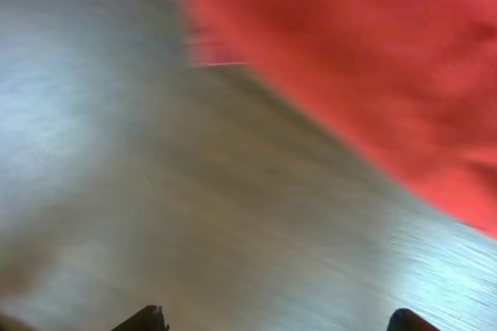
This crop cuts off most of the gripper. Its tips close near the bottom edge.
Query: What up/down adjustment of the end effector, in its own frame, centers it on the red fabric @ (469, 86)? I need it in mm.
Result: 50 mm up
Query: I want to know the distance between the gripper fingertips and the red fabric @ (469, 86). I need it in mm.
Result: 128 mm
